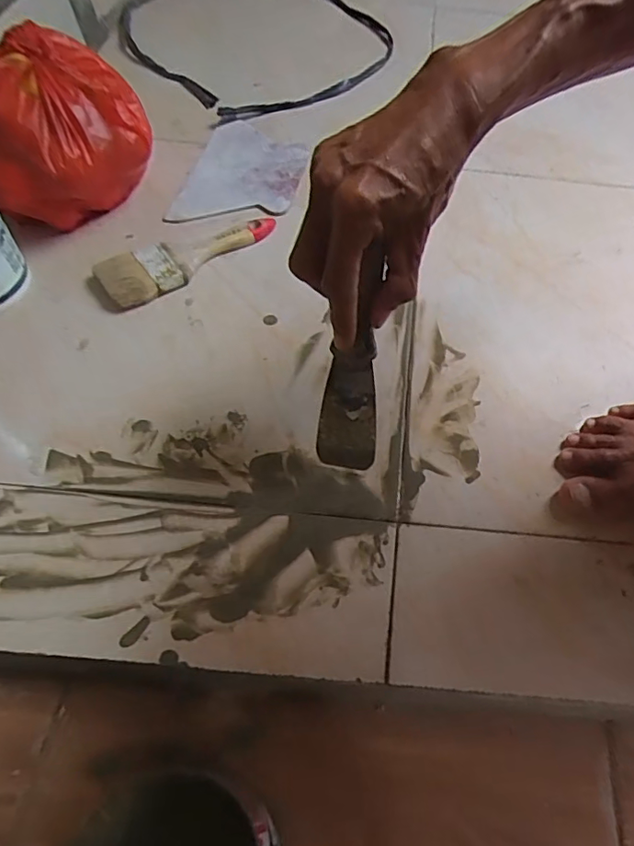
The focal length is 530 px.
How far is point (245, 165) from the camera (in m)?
0.642
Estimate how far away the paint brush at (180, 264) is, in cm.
55.0
